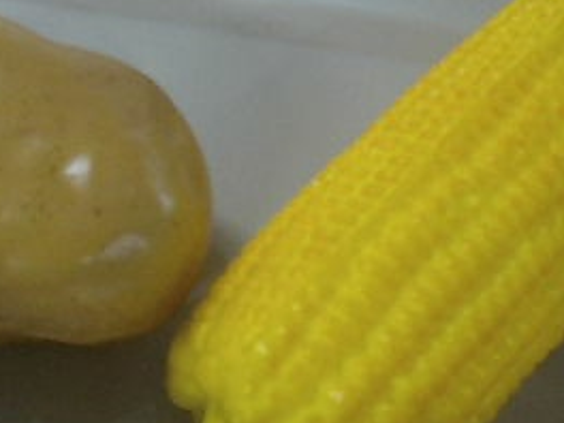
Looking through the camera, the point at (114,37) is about twenty-three centimetres away.
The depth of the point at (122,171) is seventeen centimetres.
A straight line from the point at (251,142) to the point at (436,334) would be eight centimetres long.
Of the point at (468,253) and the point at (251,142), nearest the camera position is the point at (468,253).
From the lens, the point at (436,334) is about seventeen centimetres away.
